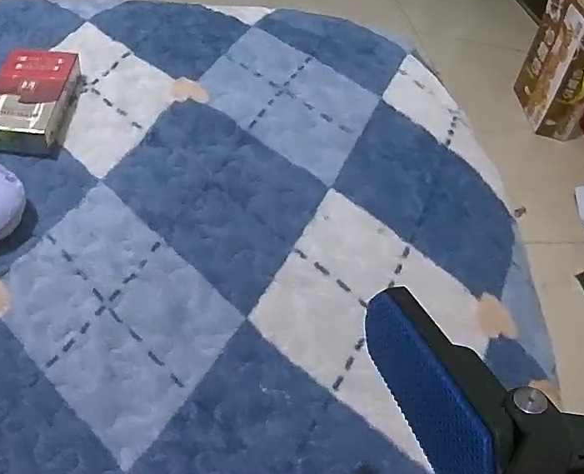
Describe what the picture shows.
A black gripper jaw with a blue textured pad reaches over a blue and white argyle mat on a tiled floor, with a red and white box and a pale purple object at the left and a brown patterned box at the upper right.
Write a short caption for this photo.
Gripper over a blue argyle mat
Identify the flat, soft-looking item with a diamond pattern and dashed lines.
It is a quilted rug or mat.
How far does pixel (152,362) lie from the point of view of this shot, in millimeters? Roughly is fine.
253 millimeters.
which is nearer, pixel (531,425) or pixel (146,187)
Pixel (531,425).
